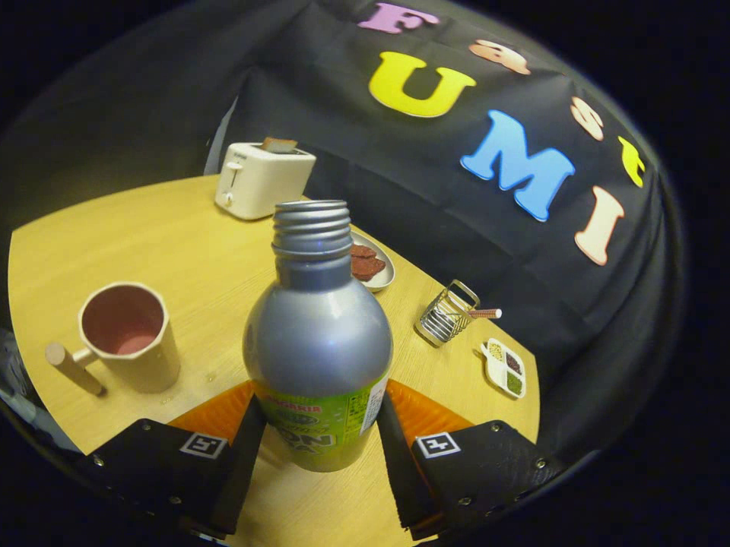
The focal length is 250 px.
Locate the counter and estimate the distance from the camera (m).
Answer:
(189, 235), 0.399 m

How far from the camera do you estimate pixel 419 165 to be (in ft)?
2.161

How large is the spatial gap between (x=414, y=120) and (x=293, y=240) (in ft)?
2.489

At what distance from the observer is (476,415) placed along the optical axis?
0.315 m

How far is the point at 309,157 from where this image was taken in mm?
540

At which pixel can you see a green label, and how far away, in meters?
[317, 431], 0.088 meters

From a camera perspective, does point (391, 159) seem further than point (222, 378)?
Yes

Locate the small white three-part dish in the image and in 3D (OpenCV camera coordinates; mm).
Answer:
[505, 367], at (306, 217, 431)

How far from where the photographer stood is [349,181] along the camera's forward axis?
74.2 cm

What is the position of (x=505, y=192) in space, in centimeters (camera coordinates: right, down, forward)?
(41.1, -26.4, 59.9)

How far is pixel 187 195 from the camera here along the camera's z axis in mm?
539

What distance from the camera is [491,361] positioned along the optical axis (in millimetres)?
428

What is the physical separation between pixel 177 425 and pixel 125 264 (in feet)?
1.295

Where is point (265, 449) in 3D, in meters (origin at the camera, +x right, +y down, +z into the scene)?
(-0.089, 0.199, 0.170)

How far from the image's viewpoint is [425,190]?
67.9 cm

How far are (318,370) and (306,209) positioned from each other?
6.1 cm

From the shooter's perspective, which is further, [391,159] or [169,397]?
[391,159]

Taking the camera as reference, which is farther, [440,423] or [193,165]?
[193,165]

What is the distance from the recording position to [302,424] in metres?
0.086
